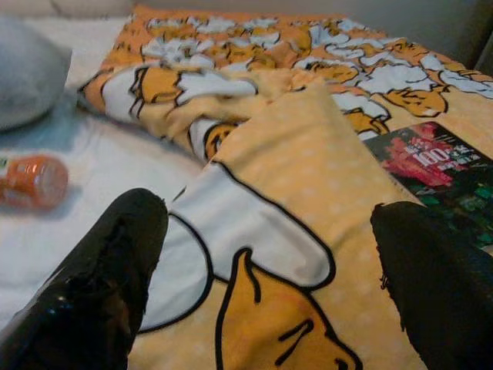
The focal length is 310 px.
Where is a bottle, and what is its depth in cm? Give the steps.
Location: (35, 180)
Endpoints: (34, 156), (34, 206)
Span in pixels = 206 − 156 = 50 px
True span ≈ 5.2 cm
Depth = focal length × true span / span in pixels = 310 × 5.2 / 50 = 32.2 cm
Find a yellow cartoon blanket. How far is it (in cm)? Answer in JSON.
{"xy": [266, 281], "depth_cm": 27.8}
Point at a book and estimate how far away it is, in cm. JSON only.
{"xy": [445, 173], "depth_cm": 38.7}
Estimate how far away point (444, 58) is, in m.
0.798
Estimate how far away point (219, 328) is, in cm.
26.9
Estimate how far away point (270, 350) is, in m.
0.268
